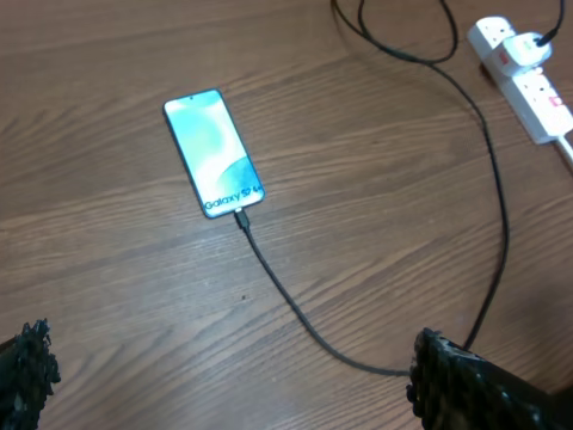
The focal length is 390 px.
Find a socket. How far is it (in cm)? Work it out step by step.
Location: (548, 121)
Edge pixels: (502, 90), (538, 67)
Size in the image = √((538 − 502)² + (90 − 67)²) = 43 px
True size ≈ 6.3 cm
Distance from the camera = focal length × true size ÷ size in the image = 390 × 6.3 ÷ 43 = 57.1 cm
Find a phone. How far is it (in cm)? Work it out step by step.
Location: (229, 190)
Edge pixels: (185, 162), (240, 141)
Size in the image = √((240 − 185)² + (162 − 141)²) = 59 px
True size ≈ 7.2 cm
Distance from the camera = focal length × true size ÷ size in the image = 390 × 7.2 ÷ 59 = 47.6 cm
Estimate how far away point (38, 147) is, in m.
0.439
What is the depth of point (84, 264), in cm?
40.6
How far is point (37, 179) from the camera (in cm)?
42.7
